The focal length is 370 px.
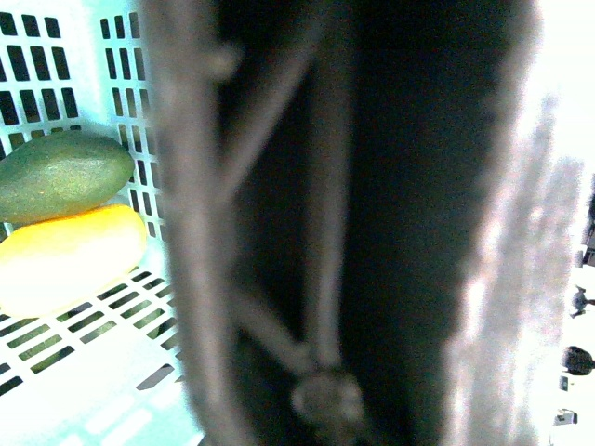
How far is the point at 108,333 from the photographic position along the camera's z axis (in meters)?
0.252

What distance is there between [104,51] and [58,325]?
0.653 feet

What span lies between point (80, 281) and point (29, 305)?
3.1 centimetres

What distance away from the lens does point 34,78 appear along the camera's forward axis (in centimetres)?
26.2

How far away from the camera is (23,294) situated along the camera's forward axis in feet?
0.751

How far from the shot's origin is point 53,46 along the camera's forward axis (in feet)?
0.870

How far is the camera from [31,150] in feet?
0.775

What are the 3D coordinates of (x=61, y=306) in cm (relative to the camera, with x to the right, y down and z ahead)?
(-15.0, 5.0, 23.5)

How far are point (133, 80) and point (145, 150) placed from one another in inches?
1.98

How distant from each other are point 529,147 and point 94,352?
0.265 metres

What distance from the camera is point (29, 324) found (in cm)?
24.8

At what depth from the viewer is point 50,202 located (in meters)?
0.244

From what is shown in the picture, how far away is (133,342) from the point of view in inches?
10.00

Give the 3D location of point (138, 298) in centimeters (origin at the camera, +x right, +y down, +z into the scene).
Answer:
(-12.3, 5.4, 28.5)

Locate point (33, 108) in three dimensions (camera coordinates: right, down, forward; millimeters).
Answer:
(-191, -87, 266)

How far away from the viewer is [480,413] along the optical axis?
9.1cm
